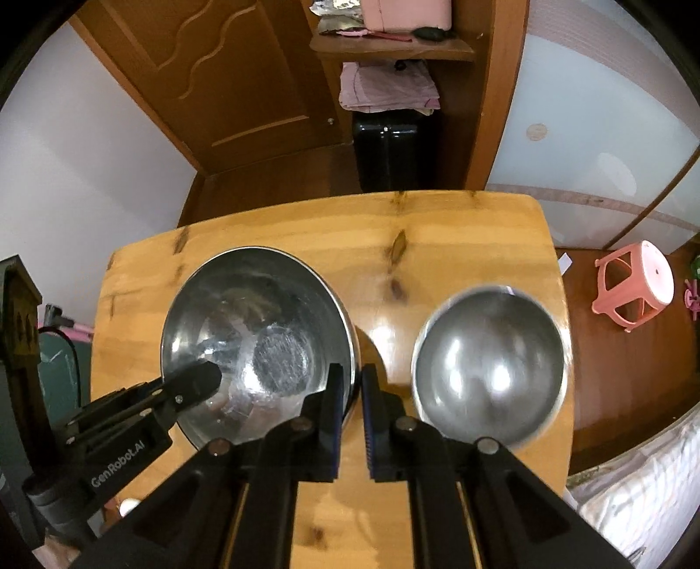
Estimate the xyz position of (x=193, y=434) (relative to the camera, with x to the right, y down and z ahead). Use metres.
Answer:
(-0.098, 0.082, 0.131)

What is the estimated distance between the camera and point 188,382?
0.126 m

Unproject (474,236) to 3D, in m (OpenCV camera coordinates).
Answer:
(0.117, -0.062, 0.230)

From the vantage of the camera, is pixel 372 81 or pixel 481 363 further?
pixel 372 81

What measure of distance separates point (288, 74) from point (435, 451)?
1.214 metres

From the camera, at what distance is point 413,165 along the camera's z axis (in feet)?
2.518

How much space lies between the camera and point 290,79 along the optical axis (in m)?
0.790

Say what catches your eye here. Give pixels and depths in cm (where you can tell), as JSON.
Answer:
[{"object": "large steel bowl", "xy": [258, 333], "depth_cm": 16.4}, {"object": "smaller steel bowl", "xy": [490, 363], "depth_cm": 17.0}, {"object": "wooden door", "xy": [236, 75]}, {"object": "black appliance", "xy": [390, 149], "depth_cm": 70.5}, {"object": "pink stool", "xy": [635, 285]}, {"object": "wooden table", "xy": [460, 228], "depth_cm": 23.4}]

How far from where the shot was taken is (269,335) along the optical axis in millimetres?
164

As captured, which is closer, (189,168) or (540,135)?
(540,135)

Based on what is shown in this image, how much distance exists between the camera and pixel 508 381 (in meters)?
0.162

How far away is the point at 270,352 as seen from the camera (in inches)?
6.45

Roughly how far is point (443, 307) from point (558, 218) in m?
0.848

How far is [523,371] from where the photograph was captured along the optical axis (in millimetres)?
156

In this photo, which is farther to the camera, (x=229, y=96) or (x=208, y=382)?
(x=229, y=96)

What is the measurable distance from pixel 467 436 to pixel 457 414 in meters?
0.018

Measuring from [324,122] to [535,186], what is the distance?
0.942 metres

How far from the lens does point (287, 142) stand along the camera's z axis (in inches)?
44.91
